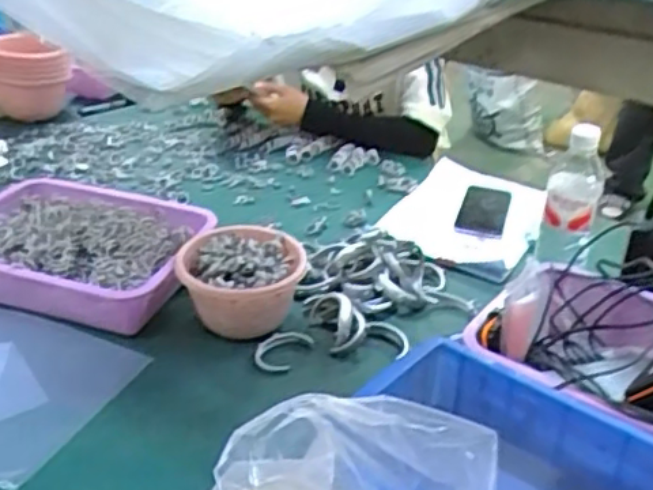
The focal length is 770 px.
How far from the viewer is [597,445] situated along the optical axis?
686mm

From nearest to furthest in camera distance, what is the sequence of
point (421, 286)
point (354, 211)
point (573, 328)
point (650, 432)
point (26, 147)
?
1. point (650, 432)
2. point (573, 328)
3. point (421, 286)
4. point (354, 211)
5. point (26, 147)

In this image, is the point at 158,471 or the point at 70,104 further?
the point at 70,104

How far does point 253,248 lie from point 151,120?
0.571 m

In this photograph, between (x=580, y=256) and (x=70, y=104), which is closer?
(x=580, y=256)

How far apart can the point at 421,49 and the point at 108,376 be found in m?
0.578

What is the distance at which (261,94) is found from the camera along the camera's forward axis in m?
1.332

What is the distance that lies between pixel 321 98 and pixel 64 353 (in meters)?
0.740

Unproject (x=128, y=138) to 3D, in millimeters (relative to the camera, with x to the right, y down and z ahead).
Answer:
(-354, -191, 1378)

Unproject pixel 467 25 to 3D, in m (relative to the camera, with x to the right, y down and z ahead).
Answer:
(0.065, -0.101, 0.358)

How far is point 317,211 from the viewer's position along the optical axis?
3.851 feet

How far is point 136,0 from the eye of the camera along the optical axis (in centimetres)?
36.4

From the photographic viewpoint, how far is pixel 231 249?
91.1 cm

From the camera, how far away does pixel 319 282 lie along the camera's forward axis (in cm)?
97.9

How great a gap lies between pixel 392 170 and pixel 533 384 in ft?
2.047

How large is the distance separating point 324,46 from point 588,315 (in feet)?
2.074

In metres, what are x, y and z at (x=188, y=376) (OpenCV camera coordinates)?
(-0.147, 0.140, 0.823)

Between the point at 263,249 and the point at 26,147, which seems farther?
the point at 26,147

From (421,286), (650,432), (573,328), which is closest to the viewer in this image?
(650,432)

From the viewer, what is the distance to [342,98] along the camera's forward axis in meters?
1.439

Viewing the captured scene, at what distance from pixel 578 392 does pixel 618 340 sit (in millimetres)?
182

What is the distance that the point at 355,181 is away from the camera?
1253mm

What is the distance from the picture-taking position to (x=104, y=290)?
0.843 metres
